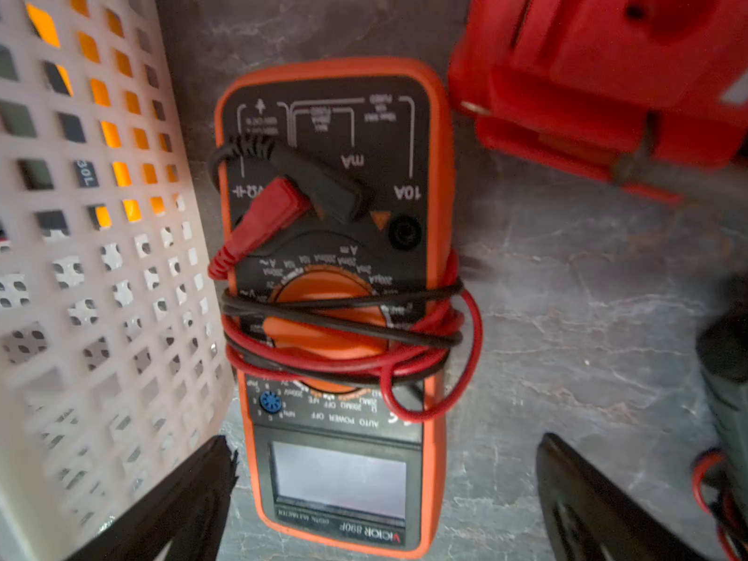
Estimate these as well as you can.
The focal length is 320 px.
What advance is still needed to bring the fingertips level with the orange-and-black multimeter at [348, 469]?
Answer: 1.6 centimetres
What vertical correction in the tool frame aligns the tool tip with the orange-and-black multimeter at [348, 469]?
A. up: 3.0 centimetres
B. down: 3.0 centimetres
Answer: B
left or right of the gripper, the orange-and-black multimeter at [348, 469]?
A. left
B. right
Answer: A
